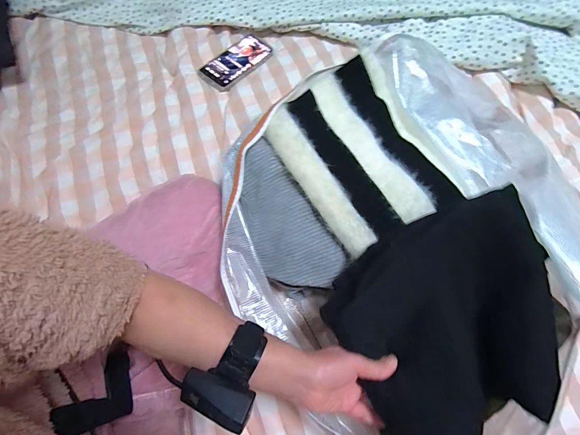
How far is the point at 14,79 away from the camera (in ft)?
2.196

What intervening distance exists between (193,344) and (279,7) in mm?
692

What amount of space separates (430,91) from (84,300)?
1.682 feet

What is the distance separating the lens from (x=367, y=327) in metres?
0.361

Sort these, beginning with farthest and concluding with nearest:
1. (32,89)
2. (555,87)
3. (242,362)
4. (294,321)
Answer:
(32,89)
(555,87)
(294,321)
(242,362)

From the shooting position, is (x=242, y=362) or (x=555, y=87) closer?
(x=242, y=362)

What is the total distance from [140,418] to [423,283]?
42.9cm

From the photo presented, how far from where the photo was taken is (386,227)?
43.4cm

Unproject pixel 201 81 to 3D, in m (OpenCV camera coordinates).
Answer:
(-0.182, -0.281, 0.657)

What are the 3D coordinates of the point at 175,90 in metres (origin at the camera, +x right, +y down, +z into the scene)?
(-0.236, -0.261, 0.655)

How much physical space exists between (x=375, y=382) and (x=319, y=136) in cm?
32.5

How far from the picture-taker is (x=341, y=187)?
0.435 m

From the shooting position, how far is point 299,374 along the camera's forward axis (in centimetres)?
32.6

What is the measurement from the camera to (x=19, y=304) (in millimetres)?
207

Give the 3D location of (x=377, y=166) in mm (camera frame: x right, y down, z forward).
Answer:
(124, -72, 447)

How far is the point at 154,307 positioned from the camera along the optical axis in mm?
304

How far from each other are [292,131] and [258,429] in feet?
1.423

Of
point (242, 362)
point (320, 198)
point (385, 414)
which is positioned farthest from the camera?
point (320, 198)

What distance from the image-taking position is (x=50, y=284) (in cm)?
22.3

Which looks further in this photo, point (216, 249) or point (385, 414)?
point (216, 249)

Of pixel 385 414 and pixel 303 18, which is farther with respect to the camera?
pixel 303 18

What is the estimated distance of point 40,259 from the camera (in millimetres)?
221

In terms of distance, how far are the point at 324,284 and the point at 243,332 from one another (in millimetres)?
168
